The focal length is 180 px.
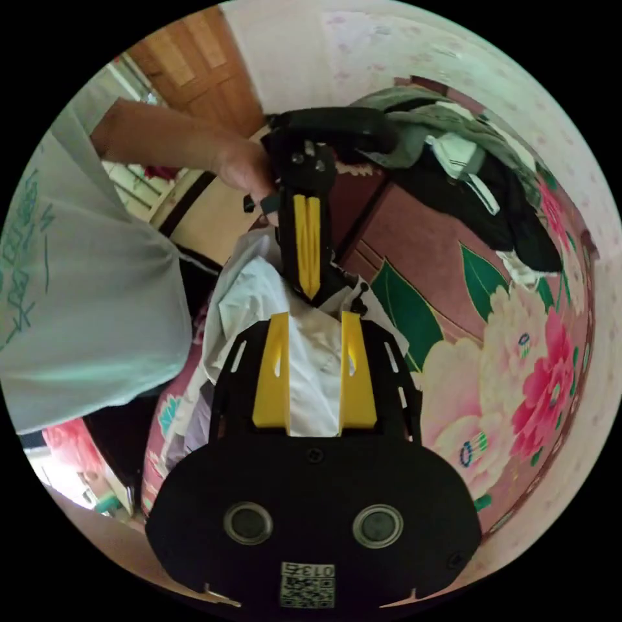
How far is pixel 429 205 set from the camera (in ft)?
1.217

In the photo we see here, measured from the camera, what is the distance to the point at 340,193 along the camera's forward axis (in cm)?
39.8

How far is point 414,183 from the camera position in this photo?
0.370m

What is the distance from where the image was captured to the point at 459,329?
351 mm

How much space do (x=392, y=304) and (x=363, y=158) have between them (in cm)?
42.7

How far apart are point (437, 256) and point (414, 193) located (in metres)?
0.186

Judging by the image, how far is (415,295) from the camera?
364mm

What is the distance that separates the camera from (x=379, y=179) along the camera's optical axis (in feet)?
1.283

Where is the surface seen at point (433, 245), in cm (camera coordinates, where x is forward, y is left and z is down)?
(36.7, -30.0, -17.2)

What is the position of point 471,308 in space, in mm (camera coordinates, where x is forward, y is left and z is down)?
(350, -403, -17)

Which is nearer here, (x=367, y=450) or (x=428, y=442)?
(x=367, y=450)

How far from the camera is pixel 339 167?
407 mm

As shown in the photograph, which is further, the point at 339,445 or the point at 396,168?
the point at 396,168

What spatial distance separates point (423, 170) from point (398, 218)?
20.9 centimetres

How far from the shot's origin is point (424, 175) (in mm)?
362

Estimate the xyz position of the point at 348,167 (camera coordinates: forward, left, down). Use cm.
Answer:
(40.3, -10.1, -41.5)

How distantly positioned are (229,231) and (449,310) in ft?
5.515

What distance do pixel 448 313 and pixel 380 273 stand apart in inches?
7.69

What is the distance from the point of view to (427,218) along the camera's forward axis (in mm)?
372

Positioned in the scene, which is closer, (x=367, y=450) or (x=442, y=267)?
(x=367, y=450)

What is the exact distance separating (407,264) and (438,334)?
0.587 feet
